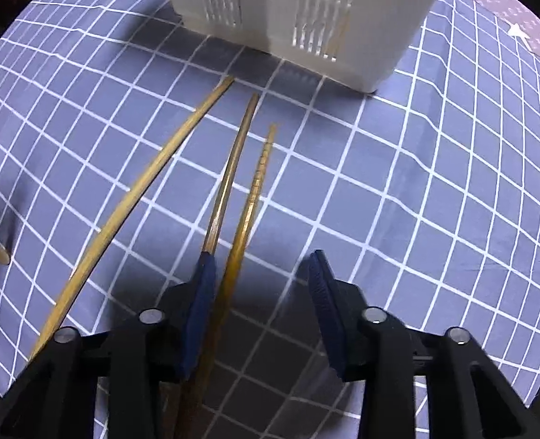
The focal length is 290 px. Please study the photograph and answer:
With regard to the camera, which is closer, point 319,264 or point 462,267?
point 319,264

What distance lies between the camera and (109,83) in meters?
0.151

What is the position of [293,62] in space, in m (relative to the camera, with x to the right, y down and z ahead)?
(0.014, -0.089, 0.150)

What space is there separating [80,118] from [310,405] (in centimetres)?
21.2

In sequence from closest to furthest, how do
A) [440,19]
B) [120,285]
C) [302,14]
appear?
[302,14]
[120,285]
[440,19]

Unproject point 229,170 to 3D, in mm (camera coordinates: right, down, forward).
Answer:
(-20, -24, 143)

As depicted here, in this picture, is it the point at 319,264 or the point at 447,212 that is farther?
the point at 447,212

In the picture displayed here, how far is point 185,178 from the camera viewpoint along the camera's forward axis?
14.3cm

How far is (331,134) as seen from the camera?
14.6 centimetres

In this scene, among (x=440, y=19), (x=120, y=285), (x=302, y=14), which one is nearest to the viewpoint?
(x=302, y=14)

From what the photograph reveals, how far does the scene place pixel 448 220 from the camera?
0.141 metres

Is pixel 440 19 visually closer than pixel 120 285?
No

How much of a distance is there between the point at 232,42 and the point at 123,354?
171 mm

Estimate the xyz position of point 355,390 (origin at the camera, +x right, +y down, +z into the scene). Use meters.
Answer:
(0.045, 0.089, 0.128)

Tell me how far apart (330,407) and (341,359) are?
0.081m

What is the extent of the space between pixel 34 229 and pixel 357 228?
188 mm

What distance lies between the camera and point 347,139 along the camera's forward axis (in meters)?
0.146

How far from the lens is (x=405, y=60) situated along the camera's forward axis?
0.154 metres

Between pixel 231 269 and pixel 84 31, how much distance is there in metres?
0.213

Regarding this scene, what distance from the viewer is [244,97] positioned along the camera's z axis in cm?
14.9

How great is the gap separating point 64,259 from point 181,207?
7.8 cm

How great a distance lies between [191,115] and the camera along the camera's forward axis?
5.70 inches

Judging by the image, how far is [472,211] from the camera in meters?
0.141
